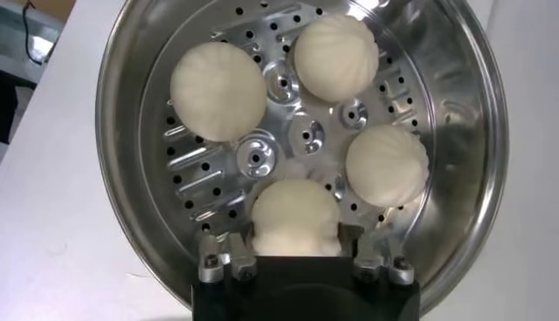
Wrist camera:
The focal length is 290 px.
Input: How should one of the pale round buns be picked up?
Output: Grip it gently around its sides so that it doesn't get squashed or torn.
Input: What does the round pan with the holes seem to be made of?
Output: It seems to be made of shiny metal, probably stainless steel.
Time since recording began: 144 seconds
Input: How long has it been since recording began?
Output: It has been 144 seconds since recording began.
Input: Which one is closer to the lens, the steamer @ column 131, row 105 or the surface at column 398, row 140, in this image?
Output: the steamer @ column 131, row 105
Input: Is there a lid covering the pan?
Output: No, it's open.
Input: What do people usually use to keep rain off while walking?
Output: An umbrella or a raincoat.
